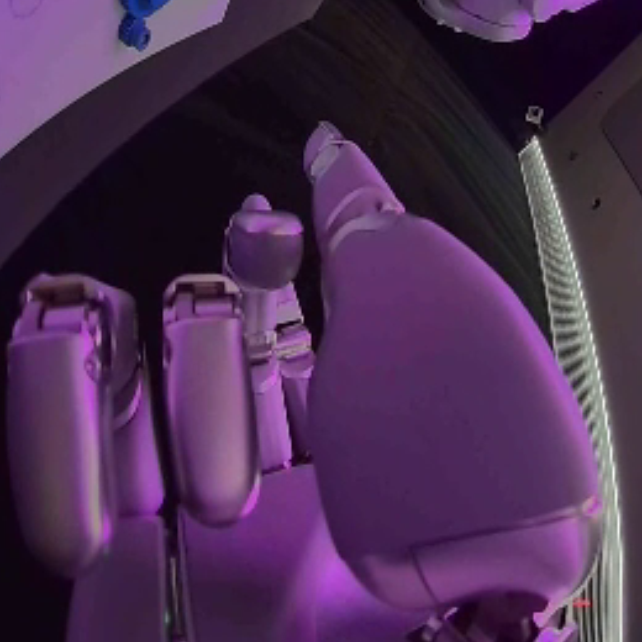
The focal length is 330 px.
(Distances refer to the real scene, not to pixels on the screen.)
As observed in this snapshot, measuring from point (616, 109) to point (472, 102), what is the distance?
1.241 meters

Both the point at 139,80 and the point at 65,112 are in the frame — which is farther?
the point at 139,80

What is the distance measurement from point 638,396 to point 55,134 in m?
1.914

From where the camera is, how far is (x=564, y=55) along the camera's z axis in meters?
2.057

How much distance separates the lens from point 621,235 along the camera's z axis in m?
1.440

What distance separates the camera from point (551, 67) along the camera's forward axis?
214.1 centimetres

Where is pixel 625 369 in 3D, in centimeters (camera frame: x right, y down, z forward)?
(144.3, 23.8, 118.6)

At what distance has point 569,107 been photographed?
2262mm

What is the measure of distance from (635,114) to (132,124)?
2976 mm

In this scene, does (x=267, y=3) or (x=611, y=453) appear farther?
(x=611, y=453)

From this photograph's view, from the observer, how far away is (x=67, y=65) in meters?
0.164

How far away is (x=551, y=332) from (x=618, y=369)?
0.445 m

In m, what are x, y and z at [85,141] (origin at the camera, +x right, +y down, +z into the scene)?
(-0.225, -0.126, 0.251)

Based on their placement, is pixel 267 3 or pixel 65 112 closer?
pixel 65 112

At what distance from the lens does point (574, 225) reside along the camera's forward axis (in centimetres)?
180.0

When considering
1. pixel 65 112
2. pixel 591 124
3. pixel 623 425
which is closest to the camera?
pixel 65 112

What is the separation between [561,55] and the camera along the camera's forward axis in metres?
2.065

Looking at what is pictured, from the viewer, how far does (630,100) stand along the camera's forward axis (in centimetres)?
162.5

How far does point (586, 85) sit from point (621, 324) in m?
2.144

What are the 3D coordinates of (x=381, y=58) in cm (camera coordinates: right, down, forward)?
(30.7, -109.8, 150.0)

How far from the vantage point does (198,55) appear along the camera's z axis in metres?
0.348

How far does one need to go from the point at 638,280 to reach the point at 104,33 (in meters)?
2.131

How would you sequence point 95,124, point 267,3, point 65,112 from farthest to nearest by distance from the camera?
1. point 267,3
2. point 95,124
3. point 65,112
